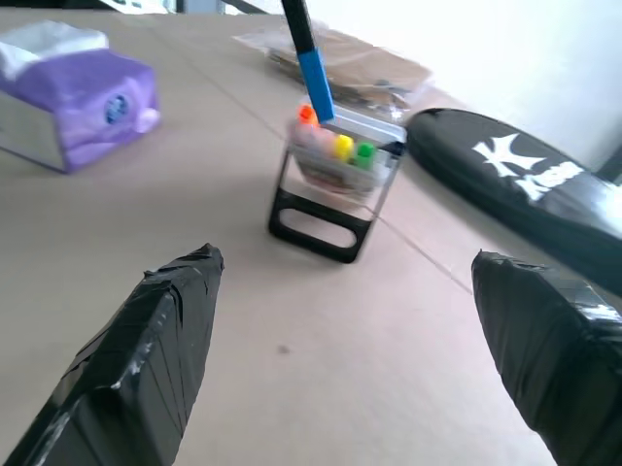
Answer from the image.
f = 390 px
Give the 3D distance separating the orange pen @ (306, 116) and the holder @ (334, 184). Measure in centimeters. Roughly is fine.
5 centimeters
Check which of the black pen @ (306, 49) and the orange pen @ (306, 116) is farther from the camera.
the orange pen
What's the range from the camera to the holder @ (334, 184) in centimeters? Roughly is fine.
26 centimeters
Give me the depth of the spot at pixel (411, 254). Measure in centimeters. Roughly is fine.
32 centimeters
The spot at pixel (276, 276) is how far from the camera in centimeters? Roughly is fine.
27 centimeters
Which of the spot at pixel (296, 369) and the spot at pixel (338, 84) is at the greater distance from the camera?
the spot at pixel (338, 84)
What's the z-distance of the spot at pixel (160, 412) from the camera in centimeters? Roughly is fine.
6 centimeters
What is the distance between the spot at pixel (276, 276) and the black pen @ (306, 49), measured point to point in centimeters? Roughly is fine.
15 centimeters
